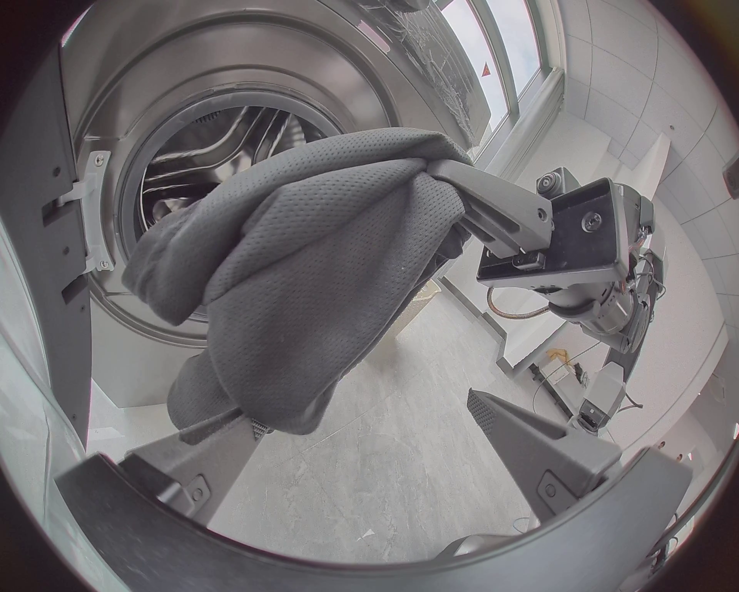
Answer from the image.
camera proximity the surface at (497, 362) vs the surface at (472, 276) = the surface at (497, 362)
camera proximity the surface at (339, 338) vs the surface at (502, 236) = the surface at (339, 338)
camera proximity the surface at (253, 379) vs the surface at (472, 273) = the surface at (253, 379)
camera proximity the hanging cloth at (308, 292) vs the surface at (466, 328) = the hanging cloth at (308, 292)
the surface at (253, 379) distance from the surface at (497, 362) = 1.968 metres
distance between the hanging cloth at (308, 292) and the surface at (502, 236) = 0.107 metres
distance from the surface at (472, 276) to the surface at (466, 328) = 0.823 metres
